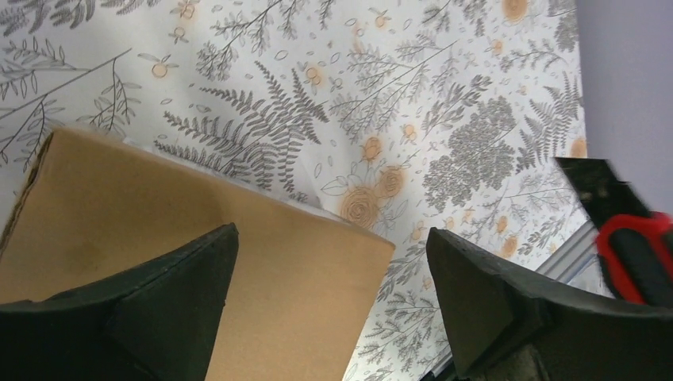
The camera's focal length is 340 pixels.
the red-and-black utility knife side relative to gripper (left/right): Right.
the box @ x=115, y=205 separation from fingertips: 8.8 centimeters.
